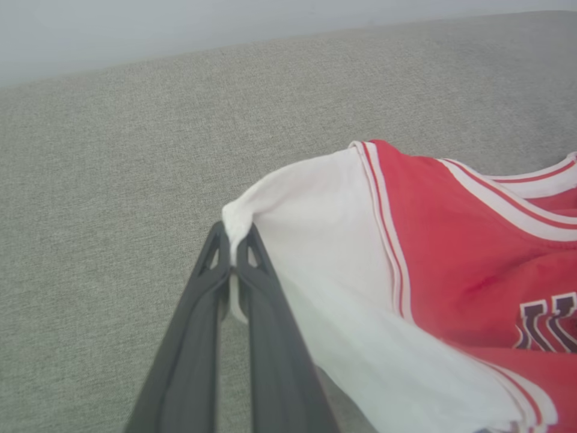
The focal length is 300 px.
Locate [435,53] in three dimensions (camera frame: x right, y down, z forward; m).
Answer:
(0.162, -0.181, 0.338)

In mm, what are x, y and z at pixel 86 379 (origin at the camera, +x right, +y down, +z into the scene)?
(-114, 93, 151)

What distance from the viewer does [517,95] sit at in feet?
1.020

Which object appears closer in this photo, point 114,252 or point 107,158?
point 114,252

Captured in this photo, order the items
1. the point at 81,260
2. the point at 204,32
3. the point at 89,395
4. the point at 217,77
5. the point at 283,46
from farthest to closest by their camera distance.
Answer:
the point at 204,32 → the point at 283,46 → the point at 217,77 → the point at 81,260 → the point at 89,395

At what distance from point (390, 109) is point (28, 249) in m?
0.313

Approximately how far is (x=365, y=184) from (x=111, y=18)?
444 millimetres

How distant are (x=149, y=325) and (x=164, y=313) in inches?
0.44

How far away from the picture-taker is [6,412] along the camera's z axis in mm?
138

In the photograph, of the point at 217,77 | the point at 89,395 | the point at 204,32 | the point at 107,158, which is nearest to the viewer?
the point at 89,395

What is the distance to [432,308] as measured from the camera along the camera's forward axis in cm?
17.9

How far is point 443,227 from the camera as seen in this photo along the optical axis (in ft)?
0.652

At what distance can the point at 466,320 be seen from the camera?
0.583 feet

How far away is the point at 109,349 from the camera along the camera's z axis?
0.159 m

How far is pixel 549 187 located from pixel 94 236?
34.4 cm

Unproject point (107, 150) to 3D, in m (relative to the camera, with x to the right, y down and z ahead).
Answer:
(-0.150, -0.055, 0.224)

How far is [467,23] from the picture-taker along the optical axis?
384 mm

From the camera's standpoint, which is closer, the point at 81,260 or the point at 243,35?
the point at 81,260

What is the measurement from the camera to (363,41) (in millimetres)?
341

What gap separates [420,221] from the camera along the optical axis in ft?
0.645

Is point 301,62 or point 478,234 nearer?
point 478,234

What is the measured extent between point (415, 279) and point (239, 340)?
109 millimetres

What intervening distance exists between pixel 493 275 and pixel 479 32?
1.123 ft
